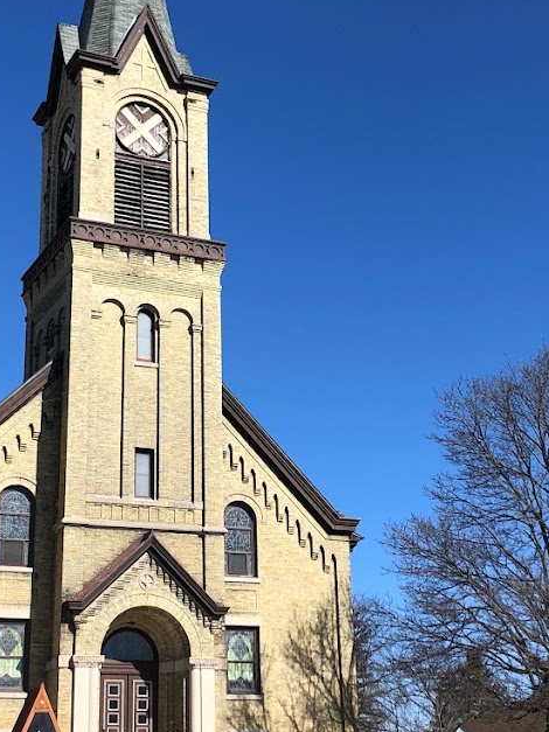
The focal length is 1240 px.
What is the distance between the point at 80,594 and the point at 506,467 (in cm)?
1178

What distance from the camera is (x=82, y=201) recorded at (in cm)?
3713

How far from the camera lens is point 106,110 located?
3829 centimetres

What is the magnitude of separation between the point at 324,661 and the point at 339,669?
60 centimetres

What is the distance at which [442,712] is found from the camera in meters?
51.5

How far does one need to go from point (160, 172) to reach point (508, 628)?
17.6 m

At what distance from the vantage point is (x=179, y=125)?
39449 millimetres

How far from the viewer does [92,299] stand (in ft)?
119

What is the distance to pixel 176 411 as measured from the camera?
3661cm

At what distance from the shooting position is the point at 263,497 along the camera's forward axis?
37806mm

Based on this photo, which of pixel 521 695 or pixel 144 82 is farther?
pixel 144 82

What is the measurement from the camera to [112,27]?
39833 millimetres

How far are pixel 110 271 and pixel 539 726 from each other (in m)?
23.0

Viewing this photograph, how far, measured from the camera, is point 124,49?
3902 centimetres

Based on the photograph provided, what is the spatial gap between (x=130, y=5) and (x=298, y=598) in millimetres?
19926

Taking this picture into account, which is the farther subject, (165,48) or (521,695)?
(165,48)

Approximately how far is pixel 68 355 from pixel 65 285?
2.21 meters

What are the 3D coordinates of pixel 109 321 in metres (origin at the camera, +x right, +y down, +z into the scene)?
(-4.87, -1.33, 36.51)

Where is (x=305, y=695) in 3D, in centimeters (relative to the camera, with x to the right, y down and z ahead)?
(89, 952, 3679)

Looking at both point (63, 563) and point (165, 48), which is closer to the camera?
point (63, 563)

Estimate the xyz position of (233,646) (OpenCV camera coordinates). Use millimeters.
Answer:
(-1192, 7971, 36112)
